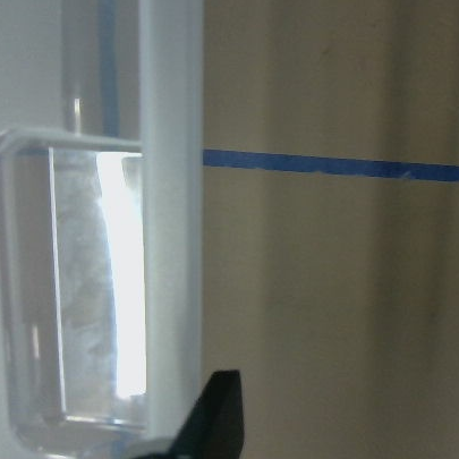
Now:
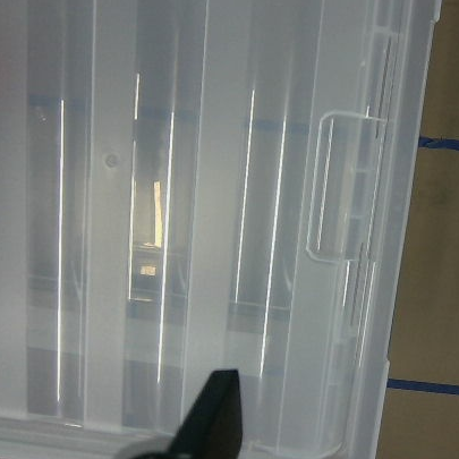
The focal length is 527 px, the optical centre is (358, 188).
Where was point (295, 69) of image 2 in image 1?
out of view
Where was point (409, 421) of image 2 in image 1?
out of view
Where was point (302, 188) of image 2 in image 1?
out of view
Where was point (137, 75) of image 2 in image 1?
out of view
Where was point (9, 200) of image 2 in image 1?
out of view
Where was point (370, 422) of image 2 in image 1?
out of view
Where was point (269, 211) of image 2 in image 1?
out of view
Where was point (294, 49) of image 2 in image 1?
out of view
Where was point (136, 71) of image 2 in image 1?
out of view
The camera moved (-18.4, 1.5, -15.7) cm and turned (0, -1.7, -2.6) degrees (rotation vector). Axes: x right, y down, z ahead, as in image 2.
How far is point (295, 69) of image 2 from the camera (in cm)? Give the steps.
Same point in image 1: out of view, so can't triangulate
Depth by eye: about 40.5 cm
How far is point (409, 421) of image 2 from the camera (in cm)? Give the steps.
Same point in image 1: out of view, so can't triangulate
Depth by eye: about 52.8 cm
